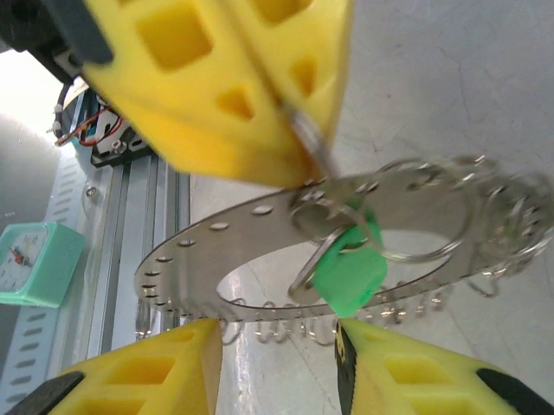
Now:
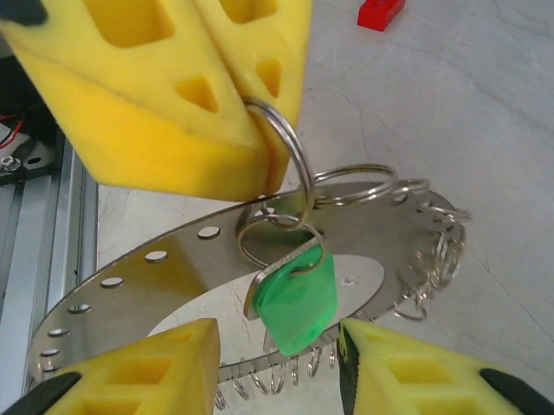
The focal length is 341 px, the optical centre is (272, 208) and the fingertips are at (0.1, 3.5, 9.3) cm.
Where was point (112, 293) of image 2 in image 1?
[187, 250]
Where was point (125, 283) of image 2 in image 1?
[197, 244]
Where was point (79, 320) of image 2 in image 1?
[166, 266]
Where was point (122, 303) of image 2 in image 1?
[197, 257]
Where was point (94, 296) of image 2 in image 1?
[174, 251]
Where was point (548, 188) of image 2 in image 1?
out of view
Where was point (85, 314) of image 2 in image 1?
[169, 263]
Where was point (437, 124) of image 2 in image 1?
out of view
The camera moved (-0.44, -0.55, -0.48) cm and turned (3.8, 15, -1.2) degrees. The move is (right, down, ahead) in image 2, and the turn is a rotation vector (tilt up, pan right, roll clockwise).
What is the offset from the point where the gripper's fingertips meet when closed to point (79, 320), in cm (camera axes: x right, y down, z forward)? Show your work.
Same point in image 1: (166, 266)
Lens distortion: small
Without the rotation = (166, 266) rotated by (-3.8, -15, 1.2) degrees = (52, 295)
Disparity in x = 52 - 79 = -27 px
Pixels from centre = 52 - 272 = -220 px
Depth = (focal length × move right - pixels from centre × move ahead) / disparity = (341 × (-0.44) - (-220) × (-0.48)) / (-27) = (-150.04 - 105.6) / (-27) = -255.64 / (-27) = 9.5 cm
Right of the camera = (x - centre x) × depth / focal length = (79 - 272) × 9.5 / 341 = -5.4 cm
Down from the camera = (y - centre y) × depth / focal length = (320 - 208) × 9.5 / 341 = 3.1 cm
Offset = (right, down, depth) - fingertips = (-5.4, 3.1, 9.5) - (0.1, 3.5, 9.3) = (-5.5, -0.4, 0.2) cm
Is that point where the fingertips would close? no
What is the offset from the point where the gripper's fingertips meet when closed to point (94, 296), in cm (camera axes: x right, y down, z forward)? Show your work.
Same point in image 1: (174, 251)
Lens distortion: small
Without the rotation = (174, 251) rotated by (-3.8, -15, 1.2) degrees = (64, 278)
Disparity in x = 64 - 94 = -30 px
Pixels from centre = 64 - 272 = -208 px
Depth = (focal length × move right - pixels from centre × move ahead) / disparity = (341 × (-0.44) - (-208) × (-0.48)) / (-30) = (-150.04 - 99.84) / (-30) = -249.88 / (-30) = 8.3 cm
Right of the camera = (x - centre x) × depth / focal length = (94 - 272) × 8.3 / 341 = -4.3 cm
Down from the camera = (y - centre y) × depth / focal length = (296 - 208) × 8.3 / 341 = 2.1 cm
Offset = (right, down, depth) - fingertips = (-4.3, 2.1, 8.3) - (0.1, 3.5, 9.3) = (-4.4, -1.4, -1.0) cm
Is that point where the fingertips would close? maybe
